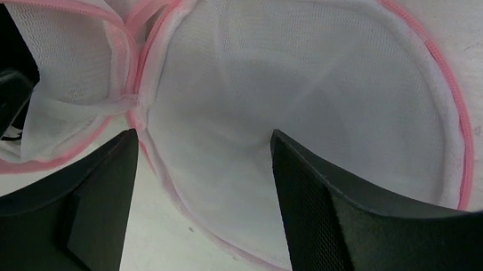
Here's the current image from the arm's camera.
Along the direction of approach, how far does the laundry bag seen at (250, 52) lie ahead of the tips (mm)?
Answer:
About 31 mm.
Sideways, where's the laundry bag compared to the fingertips (mm)?
Answer:
22 mm right.
